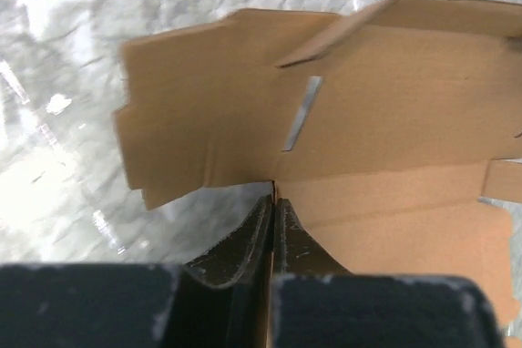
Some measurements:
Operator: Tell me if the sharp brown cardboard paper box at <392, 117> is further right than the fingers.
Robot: Yes
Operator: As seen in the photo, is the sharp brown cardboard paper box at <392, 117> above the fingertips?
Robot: Yes
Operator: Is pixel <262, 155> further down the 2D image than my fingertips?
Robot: No
